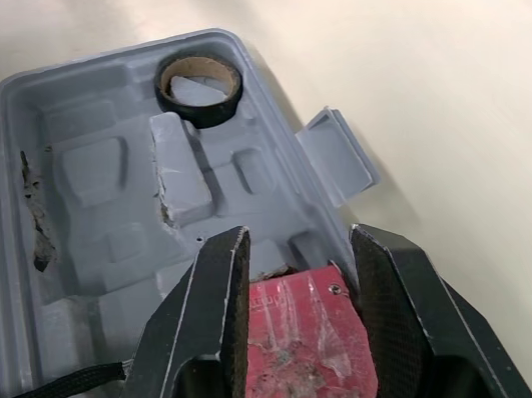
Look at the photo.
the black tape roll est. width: 39 mm
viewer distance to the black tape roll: 185 mm
